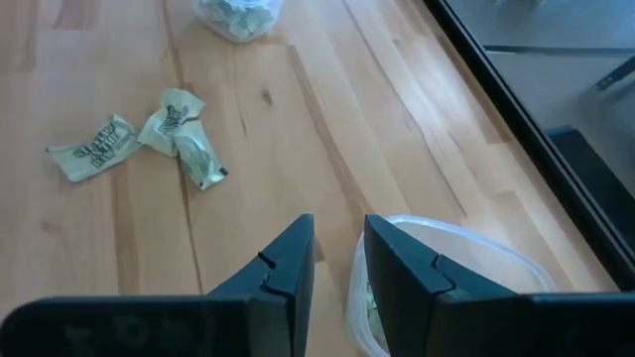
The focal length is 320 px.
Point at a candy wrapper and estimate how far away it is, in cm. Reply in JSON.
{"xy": [203, 169], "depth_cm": 23.4}
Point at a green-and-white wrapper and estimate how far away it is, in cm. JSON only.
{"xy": [82, 160], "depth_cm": 21.3}
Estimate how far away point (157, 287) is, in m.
0.195
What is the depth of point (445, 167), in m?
0.314
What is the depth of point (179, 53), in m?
0.289
